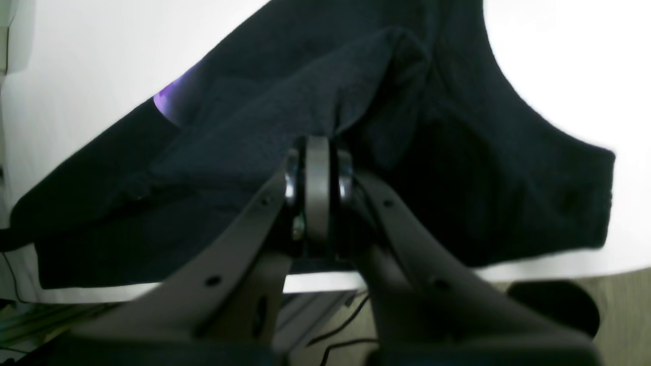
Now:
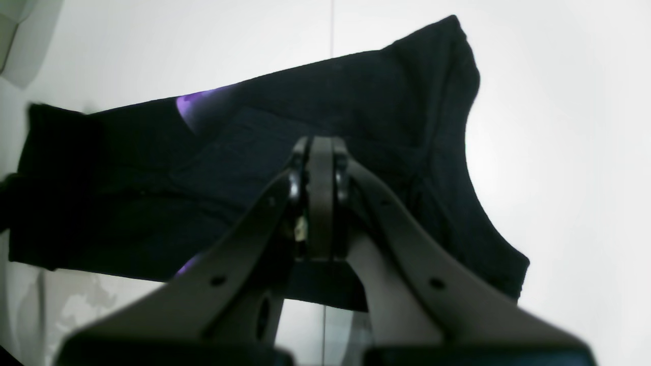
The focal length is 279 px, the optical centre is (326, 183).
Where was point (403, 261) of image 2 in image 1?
on the gripper
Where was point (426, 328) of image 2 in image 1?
on the gripper
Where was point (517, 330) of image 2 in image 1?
on the gripper
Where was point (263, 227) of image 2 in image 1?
on the gripper
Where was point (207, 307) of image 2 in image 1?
on the gripper
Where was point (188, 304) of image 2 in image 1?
on the gripper
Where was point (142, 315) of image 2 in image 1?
on the gripper
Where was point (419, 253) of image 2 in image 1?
on the gripper
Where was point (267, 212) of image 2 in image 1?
on the gripper
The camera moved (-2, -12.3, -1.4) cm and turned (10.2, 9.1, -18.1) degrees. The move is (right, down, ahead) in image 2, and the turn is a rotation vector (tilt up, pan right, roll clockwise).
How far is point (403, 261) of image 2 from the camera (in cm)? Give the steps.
In image 1: it moves with the camera, so can't triangulate
Estimated depth ≈ 6.4 cm
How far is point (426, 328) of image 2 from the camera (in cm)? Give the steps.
In image 1: it moves with the camera, so can't triangulate
Estimated depth ≈ 5.1 cm
